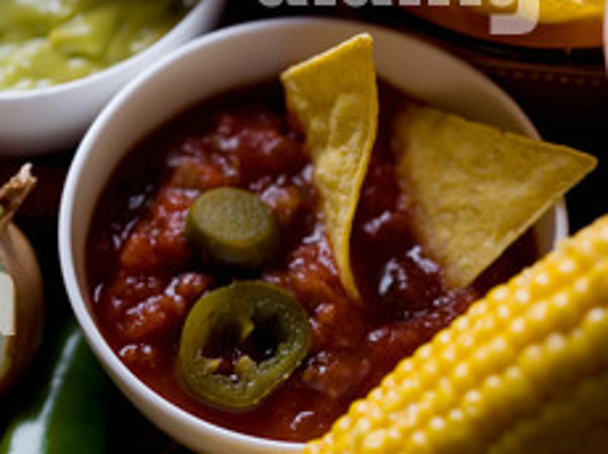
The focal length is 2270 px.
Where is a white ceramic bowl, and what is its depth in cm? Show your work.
Pixel: (218, 77)
Opposite edges: (85, 331), (392, 30)
Size in pixels = sqrt((392 - 85)^2 + (331 - 30)^2) = 430 px
Physical size: about 9.4 cm
Depth = focal length * physical size / size in pixels = 2270 * 9.4 / 430 = 49.6 cm
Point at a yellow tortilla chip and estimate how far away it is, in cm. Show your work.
Pixel: (337, 133)
Opposite edges: (337, 46), (352, 296)
Size in pixels = sqrt((352 - 337)^2 + (296 - 46)^2) = 250 px
Physical size: about 5.3 cm
Depth = focal length * physical size / size in pixels = 2270 * 5.3 / 250 = 48.1 cm
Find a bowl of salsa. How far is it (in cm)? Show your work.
Pixel: (281, 265)
Opposite edges: (122, 391), (450, 54)
Size in pixels = sqrt((450 - 122)^2 + (391 - 54)^2) = 470 px
Physical size: about 9.9 cm
Depth = focal length * physical size / size in pixels = 2270 * 9.9 / 470 = 47.8 cm
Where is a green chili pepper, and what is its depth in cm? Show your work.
Pixel: (241, 344)
Opposite edges: (189, 389), (294, 299)
Size in pixels = sqrt((294 - 189)^2 + (389 - 299)^2) = 138 px
Physical size: about 2.8 cm
Depth = focal length * physical size / size in pixels = 2270 * 2.8 / 138 = 46.1 cm
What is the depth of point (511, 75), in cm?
49.6
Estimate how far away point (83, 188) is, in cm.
48.1
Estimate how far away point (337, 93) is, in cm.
48.4
